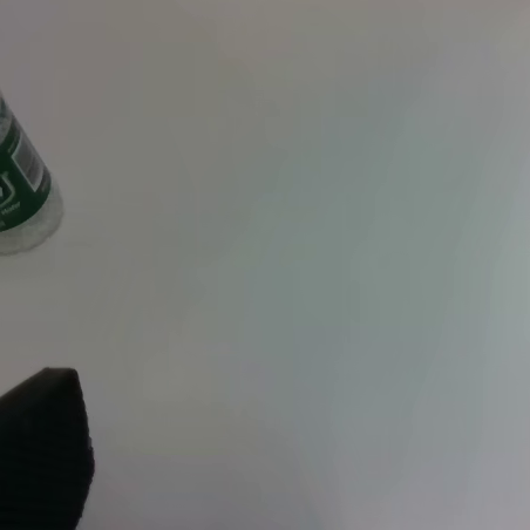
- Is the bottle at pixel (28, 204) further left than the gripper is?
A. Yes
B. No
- A
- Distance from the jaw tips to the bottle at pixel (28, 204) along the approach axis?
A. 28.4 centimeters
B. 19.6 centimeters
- A
